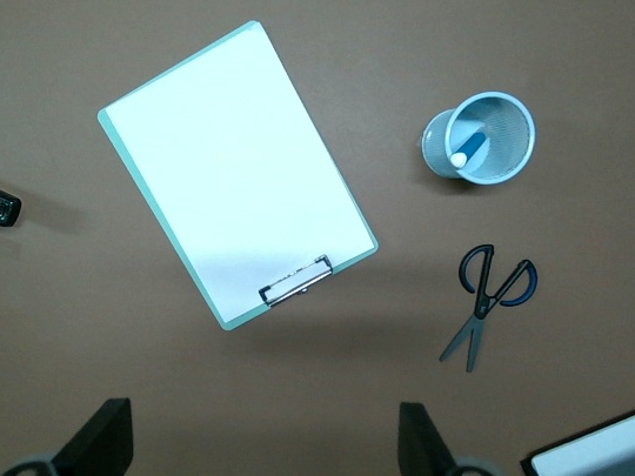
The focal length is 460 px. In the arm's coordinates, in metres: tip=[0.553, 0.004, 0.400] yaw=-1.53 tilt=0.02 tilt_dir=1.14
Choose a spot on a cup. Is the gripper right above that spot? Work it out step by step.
Cup: at (505, 167)
Going straight down, the gripper lands at: (292, 261)
Offset right in the image ~ 0.225 m
Offset up in the image ~ 0.106 m
Image right, in the arm's axes = (cos(yaw), sin(yaw)) = (cos(-1.53), sin(-1.53)) = (0.041, -0.999)
Image up, in the arm's axes = (-sin(yaw), cos(yaw)) = (0.999, 0.041)
Move = offset right * image right + offset up * image up = 0.225 * (0.041, -0.999) + 0.106 * (0.999, 0.041) = (0.115, -0.220) m
Target = tip + move = (0.553, 0.004) + (0.115, -0.220) = (0.668, -0.216) m
Length of the move = sqrt(0.115**2 + (-0.220)**2) = 0.248 m
Lined up (within 0.02 m)? 0.248 >= 0.02, so no
